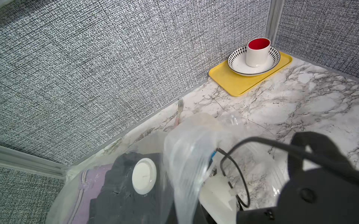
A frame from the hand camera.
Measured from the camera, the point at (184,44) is 50.7 centimetres away.
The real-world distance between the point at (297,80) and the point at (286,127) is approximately 20.2 centimetres.
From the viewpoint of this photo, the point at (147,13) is 40.3 centimetres away.
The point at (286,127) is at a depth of 38.8 centimetres.
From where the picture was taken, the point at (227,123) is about 44.7 centimetres away.
